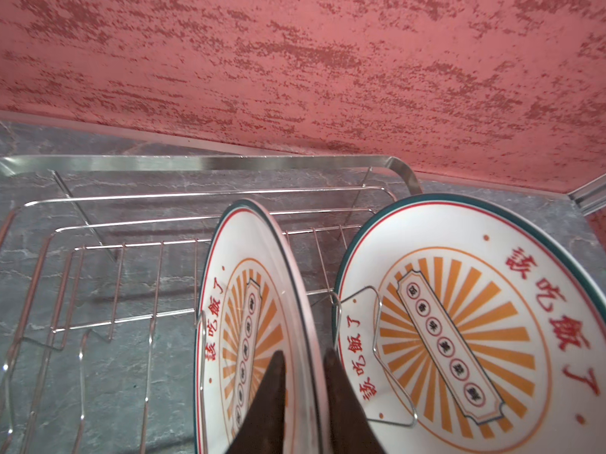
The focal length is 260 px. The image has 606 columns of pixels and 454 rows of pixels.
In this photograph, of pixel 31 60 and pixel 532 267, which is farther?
pixel 31 60

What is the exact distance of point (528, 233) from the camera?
12.8 cm

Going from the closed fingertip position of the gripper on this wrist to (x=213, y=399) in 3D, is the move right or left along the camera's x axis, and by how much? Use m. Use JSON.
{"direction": "left", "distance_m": 0.061}

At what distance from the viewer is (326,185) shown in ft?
1.12

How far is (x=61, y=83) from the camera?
0.29m

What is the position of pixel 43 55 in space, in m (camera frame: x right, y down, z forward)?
(-0.270, -0.168, 0.258)

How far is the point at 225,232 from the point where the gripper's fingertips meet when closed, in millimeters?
99

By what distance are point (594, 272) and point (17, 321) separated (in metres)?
0.67

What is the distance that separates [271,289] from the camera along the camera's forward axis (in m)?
0.13

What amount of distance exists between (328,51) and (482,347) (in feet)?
0.87

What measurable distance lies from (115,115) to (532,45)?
1.571 ft

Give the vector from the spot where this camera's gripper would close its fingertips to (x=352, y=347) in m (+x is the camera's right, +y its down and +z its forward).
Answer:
(0.045, 0.051, 0.132)

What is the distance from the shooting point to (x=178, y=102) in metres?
0.30

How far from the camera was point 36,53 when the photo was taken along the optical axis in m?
0.26

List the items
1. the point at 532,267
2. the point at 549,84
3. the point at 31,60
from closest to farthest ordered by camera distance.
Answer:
1. the point at 532,267
2. the point at 31,60
3. the point at 549,84

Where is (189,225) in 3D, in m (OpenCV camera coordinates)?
(-0.124, -0.002, 0.277)

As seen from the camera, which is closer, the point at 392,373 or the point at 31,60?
the point at 392,373

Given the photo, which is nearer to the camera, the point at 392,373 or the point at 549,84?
the point at 392,373

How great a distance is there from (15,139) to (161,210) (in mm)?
184

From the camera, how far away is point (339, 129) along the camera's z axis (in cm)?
34.1

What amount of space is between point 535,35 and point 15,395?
531 mm

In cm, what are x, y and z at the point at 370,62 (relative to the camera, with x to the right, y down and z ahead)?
(7.1, -16.3, 26.5)

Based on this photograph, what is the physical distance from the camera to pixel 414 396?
0.597ft

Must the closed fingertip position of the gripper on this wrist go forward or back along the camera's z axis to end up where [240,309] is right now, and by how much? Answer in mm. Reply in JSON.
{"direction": "forward", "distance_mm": 64}

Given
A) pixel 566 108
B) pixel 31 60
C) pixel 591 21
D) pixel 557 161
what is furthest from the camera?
pixel 557 161

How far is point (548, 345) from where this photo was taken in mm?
124

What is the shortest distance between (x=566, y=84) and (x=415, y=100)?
0.551 feet
